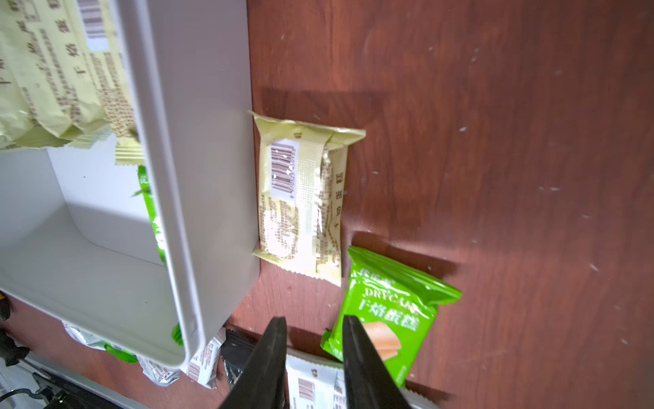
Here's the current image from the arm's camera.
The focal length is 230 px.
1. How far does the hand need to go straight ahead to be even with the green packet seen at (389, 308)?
1.7 centimeters.
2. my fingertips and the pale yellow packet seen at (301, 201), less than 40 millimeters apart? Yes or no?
No.
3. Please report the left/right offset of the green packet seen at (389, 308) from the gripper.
Right by 3.4 centimeters.
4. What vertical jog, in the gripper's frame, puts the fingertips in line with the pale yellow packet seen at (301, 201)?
Up by 4.0 centimeters.
